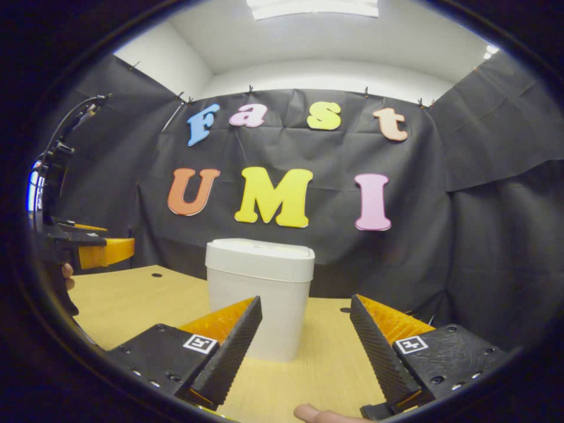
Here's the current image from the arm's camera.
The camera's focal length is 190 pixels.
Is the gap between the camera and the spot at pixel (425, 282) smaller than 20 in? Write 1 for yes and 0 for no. 0
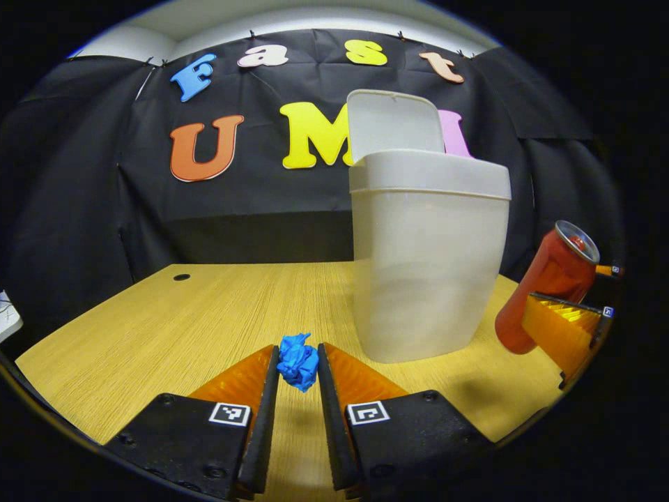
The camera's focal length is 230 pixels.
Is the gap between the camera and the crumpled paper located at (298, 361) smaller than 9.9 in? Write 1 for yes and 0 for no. 1
